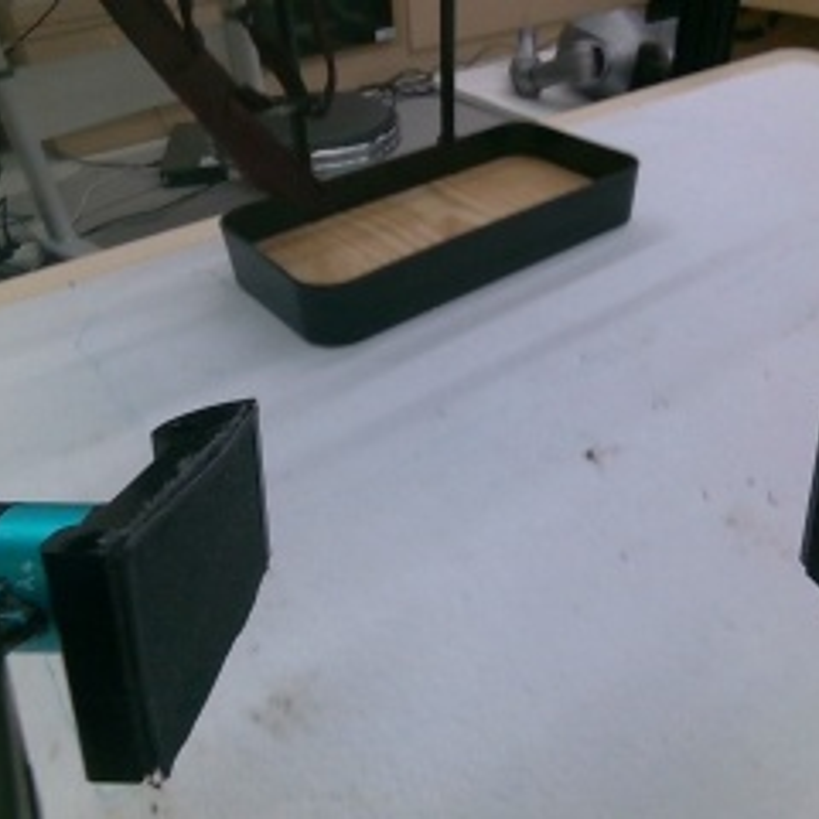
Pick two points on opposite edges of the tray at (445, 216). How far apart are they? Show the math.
Real size ≈ 19.9 cm
Edges: (248, 290), (635, 167)
Size in pixels = √((635 - 248)² + (290 - 167)²) = 406 px
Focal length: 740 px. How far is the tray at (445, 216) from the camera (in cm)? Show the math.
Depth = focal length × real size / size in pixels = 740 × 19.9 / 406 = 36.3 cm
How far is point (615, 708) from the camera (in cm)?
18.4
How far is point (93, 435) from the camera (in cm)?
27.1
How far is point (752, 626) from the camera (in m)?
0.20
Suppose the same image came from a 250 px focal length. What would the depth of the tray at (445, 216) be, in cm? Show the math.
Depth = focal length × real size / size in pixels = 250 × 19.9 / 406 = 12.3 cm
